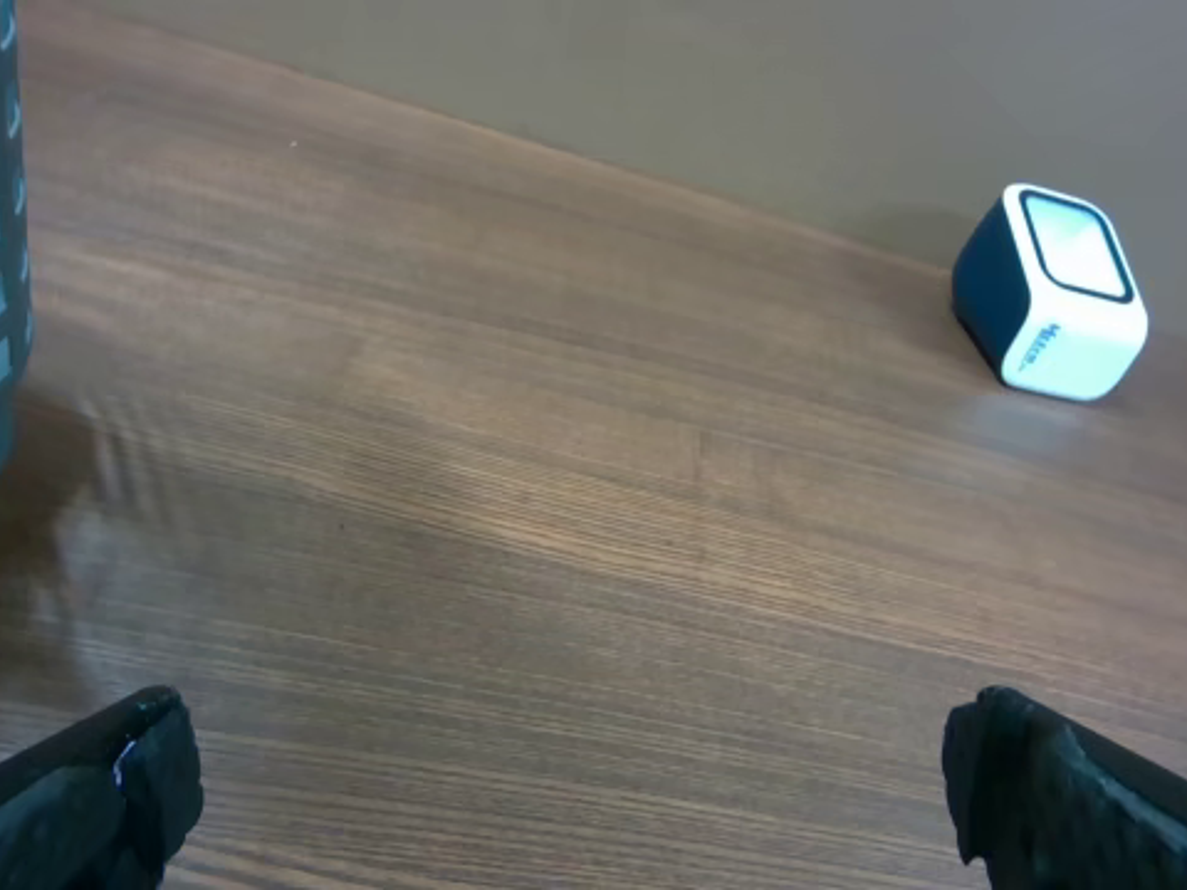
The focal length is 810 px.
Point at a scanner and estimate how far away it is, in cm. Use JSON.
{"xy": [1052, 292], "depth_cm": 48.7}
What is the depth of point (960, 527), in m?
0.396
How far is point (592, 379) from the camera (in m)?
0.402
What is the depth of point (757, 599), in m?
0.325
